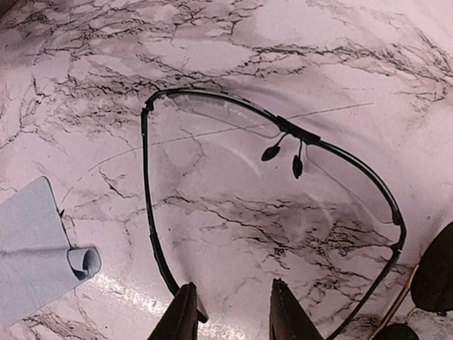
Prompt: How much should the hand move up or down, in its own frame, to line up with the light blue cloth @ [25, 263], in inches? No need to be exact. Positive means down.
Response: 2

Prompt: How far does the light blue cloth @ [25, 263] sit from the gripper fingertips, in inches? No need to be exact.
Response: 6

